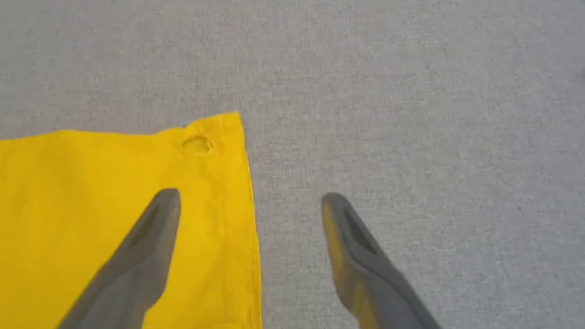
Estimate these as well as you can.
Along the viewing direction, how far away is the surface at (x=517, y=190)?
24.9 cm

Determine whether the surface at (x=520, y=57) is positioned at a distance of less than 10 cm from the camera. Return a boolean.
false

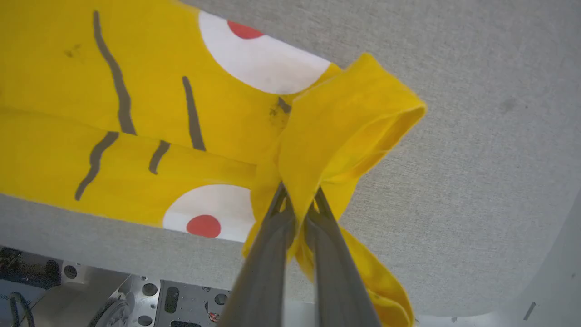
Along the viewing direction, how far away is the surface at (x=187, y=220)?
15.8 cm

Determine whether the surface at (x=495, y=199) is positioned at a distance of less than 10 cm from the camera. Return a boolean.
false

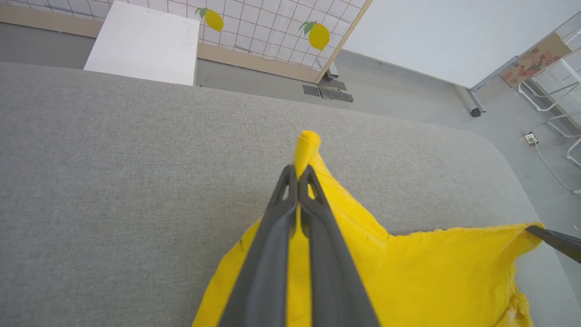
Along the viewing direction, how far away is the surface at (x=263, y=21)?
68.5 cm

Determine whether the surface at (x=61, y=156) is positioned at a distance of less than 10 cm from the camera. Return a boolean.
false

